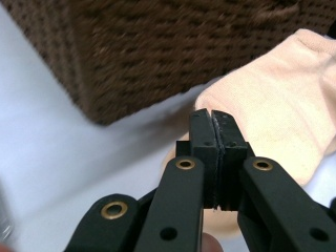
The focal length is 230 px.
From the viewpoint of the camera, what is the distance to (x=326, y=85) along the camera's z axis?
158mm

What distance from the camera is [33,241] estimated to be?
123mm

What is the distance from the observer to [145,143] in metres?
0.171

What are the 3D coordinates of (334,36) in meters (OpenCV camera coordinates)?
(0.274, -0.148, 0.351)

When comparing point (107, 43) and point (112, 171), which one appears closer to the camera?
point (107, 43)

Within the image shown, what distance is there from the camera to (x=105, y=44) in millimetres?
129

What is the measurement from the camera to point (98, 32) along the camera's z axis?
0.119 meters

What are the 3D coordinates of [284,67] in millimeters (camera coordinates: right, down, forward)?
(84, -42, 157)

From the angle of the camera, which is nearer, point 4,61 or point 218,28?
point 218,28

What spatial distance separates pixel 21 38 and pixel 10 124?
4.33 inches

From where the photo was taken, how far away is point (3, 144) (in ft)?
0.512

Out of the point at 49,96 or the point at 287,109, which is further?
the point at 49,96

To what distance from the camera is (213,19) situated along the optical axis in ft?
0.544

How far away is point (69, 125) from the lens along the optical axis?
0.172 m

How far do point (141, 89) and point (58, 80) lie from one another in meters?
0.075

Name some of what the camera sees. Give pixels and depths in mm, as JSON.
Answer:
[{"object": "sock", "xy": [289, 99], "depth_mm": 150}]

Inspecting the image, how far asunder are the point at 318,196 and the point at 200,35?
0.151 m

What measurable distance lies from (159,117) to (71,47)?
82 mm
